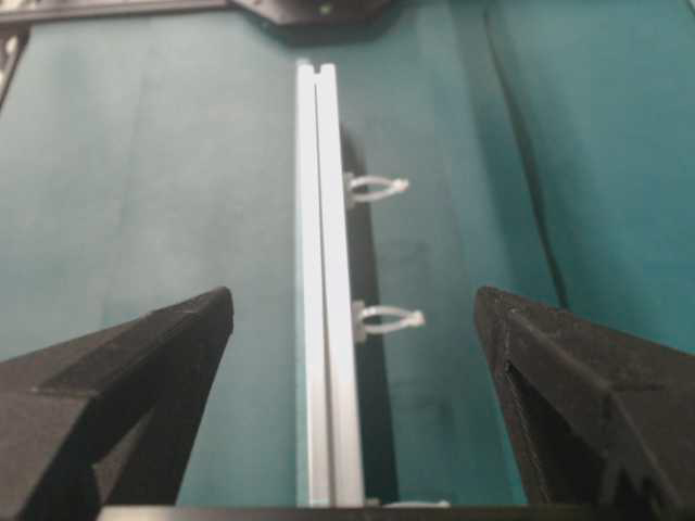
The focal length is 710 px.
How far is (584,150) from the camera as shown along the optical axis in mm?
574

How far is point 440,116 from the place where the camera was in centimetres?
60.0

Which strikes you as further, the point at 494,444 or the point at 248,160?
the point at 248,160

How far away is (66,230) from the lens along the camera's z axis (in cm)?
53.7

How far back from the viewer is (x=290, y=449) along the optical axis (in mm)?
438

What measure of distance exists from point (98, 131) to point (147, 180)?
0.248 feet

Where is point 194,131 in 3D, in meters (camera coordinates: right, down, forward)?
(-0.125, -0.117, 0.595)

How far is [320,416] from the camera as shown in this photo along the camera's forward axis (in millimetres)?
408

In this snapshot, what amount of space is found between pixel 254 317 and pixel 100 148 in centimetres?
21.6

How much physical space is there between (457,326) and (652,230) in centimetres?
17.1

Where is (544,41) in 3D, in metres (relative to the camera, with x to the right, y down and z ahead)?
(0.186, -0.212, 0.653)

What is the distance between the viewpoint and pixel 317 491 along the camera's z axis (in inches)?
15.14

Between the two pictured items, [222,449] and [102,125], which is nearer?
[222,449]

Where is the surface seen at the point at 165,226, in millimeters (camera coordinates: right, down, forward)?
(-135, -34, 538)

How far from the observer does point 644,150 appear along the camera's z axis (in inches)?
22.53

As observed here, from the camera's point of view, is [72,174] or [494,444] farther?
[72,174]

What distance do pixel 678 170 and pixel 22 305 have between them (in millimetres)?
507

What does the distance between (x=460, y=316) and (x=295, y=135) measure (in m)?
0.215

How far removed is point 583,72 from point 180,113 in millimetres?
357

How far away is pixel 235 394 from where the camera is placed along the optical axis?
0.459 m

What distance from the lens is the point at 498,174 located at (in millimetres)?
562
